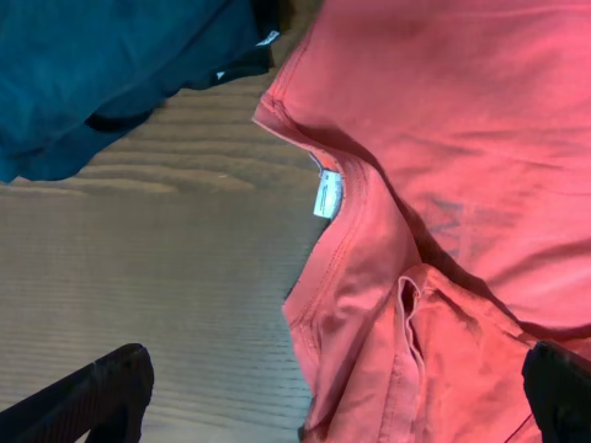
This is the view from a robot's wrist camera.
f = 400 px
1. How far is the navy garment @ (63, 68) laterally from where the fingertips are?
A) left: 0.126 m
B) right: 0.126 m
A) left: 0.126 m
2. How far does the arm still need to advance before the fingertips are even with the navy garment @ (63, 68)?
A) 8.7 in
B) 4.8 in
B) 4.8 in
